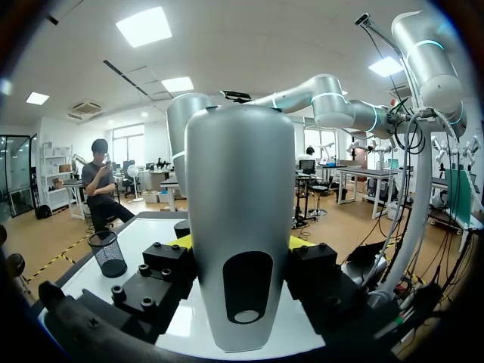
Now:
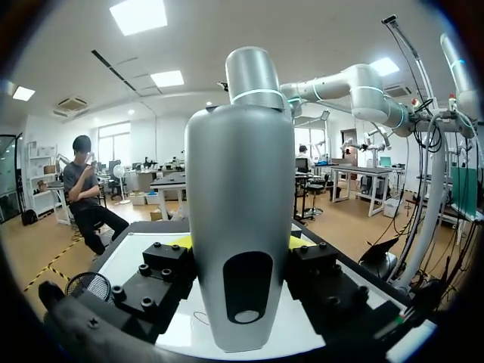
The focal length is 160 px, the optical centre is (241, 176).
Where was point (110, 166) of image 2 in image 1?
[125, 166]
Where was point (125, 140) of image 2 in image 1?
[139, 141]
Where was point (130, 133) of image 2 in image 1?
[144, 134]
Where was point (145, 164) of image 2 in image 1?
[158, 164]
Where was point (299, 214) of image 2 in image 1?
[302, 214]
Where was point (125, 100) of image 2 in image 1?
[138, 104]
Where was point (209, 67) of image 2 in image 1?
[217, 73]
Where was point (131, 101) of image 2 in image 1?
[143, 105]
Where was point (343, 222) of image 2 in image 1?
[345, 224]
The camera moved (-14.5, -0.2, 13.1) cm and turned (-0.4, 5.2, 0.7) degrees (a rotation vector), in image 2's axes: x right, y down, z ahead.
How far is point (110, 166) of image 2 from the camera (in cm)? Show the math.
Match in image 1: (125, 166)
Lens distortion: too large to triangulate
Depth ≈ 391.8 cm
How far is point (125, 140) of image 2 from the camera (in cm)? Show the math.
Match in image 1: (139, 141)
Lens distortion: too large to triangulate
Depth ≈ 435.0 cm
